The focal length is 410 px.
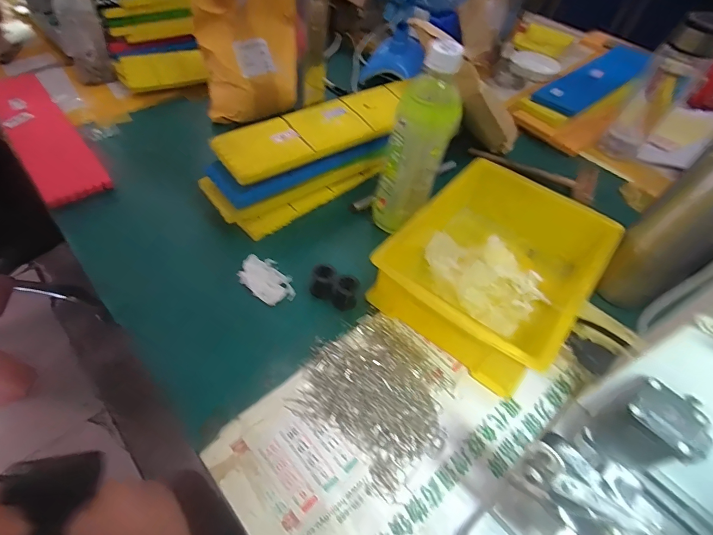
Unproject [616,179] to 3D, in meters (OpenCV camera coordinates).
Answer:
(0.409, -0.140, 0.693)

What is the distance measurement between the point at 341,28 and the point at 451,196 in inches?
22.47

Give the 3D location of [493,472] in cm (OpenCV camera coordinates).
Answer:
(11.5, 17.4, 36.0)

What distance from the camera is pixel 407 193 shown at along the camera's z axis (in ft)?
1.53

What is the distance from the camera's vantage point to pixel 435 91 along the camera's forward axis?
15.94 inches

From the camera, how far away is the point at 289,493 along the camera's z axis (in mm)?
326

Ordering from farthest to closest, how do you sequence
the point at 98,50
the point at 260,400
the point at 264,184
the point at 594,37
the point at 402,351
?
the point at 594,37 > the point at 98,50 > the point at 264,184 > the point at 402,351 > the point at 260,400

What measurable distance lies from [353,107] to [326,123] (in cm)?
5.6

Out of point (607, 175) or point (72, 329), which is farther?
point (72, 329)

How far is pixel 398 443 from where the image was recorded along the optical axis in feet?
1.19

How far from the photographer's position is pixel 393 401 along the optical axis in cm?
38.0

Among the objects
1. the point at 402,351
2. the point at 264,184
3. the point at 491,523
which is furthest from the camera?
the point at 264,184

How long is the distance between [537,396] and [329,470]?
0.21m

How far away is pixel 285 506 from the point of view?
12.59 inches

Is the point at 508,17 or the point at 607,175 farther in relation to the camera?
the point at 508,17

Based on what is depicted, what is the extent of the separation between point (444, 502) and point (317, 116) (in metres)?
0.44

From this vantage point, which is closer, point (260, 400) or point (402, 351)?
point (260, 400)

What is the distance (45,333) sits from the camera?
1.10m

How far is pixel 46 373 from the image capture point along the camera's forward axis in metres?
1.08

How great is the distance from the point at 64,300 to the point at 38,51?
2.320 feet

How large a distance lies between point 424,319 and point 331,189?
8.87 inches

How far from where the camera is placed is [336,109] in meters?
0.53

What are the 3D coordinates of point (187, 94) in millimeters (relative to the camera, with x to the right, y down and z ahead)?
(-291, -296, 670)
